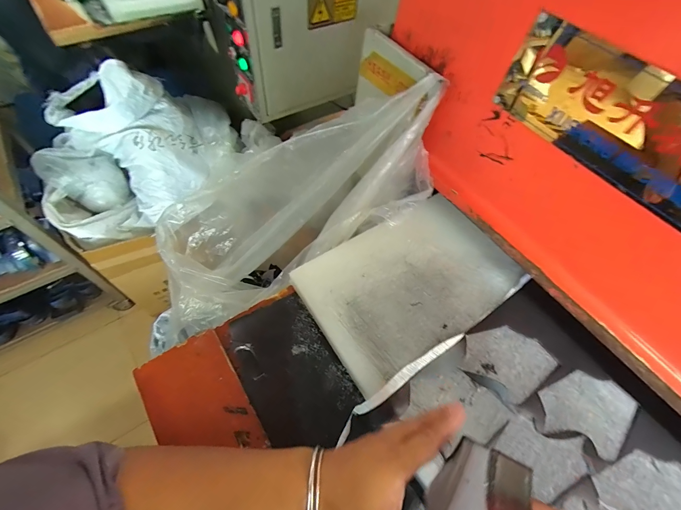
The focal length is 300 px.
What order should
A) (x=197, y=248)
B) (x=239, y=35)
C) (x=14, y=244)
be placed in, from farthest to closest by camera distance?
(x=14, y=244) → (x=239, y=35) → (x=197, y=248)

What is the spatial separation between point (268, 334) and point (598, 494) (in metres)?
0.455

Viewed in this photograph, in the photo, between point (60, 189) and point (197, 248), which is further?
point (60, 189)

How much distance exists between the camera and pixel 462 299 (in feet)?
1.582

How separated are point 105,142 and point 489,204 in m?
1.176

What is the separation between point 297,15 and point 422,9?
1.439 ft

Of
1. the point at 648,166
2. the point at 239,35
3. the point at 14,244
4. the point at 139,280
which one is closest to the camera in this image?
the point at 648,166

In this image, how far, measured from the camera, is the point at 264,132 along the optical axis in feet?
3.344

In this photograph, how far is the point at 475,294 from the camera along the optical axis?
48.7cm

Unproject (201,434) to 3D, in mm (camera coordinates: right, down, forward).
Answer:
(-172, 222, 371)

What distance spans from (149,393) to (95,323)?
118.9 cm

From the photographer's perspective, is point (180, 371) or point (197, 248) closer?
point (180, 371)

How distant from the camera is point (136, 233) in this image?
1.016 m

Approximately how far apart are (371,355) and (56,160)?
1.125m

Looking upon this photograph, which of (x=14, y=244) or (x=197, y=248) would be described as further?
(x=14, y=244)

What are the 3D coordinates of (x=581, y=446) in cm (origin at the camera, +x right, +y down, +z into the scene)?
(30.9, 24.6, 38.6)

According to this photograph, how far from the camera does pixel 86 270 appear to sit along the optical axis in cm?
107.1

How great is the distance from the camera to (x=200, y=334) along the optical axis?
0.435 m

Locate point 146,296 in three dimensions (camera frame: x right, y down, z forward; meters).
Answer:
(-0.817, 0.176, 1.264)

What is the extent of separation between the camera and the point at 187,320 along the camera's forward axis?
53.7 cm

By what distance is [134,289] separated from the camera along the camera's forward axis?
1178mm

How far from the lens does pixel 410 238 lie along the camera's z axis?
0.522 metres

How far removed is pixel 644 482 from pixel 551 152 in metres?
0.429
